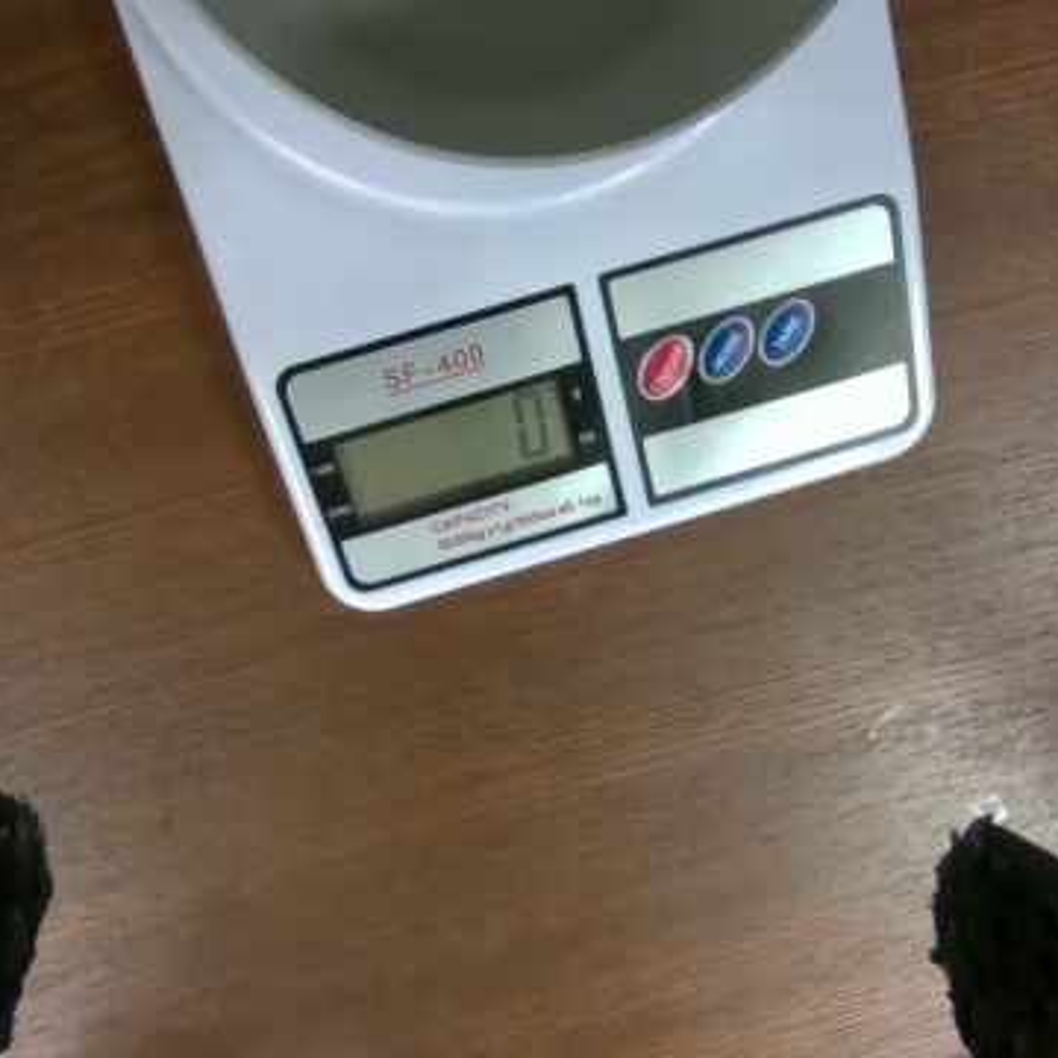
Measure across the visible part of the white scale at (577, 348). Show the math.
True span ≈ 15.2 cm
Edge pixels: (227, 312), (904, 113)
Span in the image = √((904 - 227)² + (312 - 113)²) = 706 px
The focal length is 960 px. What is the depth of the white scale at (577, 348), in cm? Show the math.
Distance = focal length · true span / span in the image = 960 · 15.2 / 706 = 20.7 cm
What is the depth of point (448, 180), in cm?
19.1
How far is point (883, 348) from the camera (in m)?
0.22
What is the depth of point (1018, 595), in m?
0.26
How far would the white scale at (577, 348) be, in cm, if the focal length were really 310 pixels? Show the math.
Distance = focal length · true span / span in the image = 310 · 15.2 / 706 = 6.7 cm
